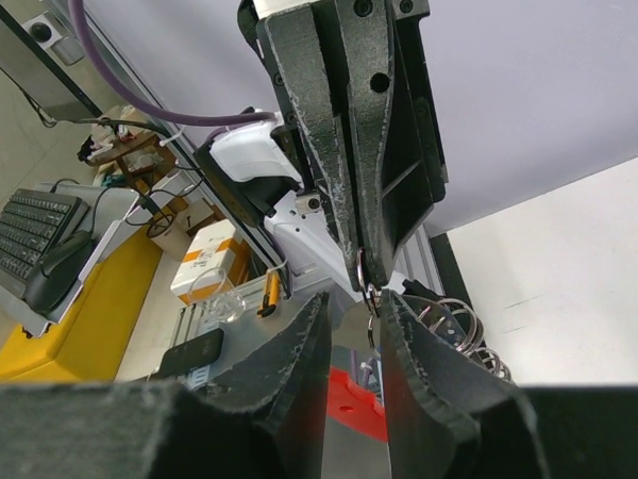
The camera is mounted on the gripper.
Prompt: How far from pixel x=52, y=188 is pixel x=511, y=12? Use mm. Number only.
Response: 731

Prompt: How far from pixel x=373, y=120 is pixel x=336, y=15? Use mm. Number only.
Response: 49

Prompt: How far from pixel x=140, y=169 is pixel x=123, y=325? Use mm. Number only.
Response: 848

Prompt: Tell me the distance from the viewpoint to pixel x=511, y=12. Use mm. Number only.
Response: 633

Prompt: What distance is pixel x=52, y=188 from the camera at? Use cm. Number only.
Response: 73.5

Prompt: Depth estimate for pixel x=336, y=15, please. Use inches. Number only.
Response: 7.5

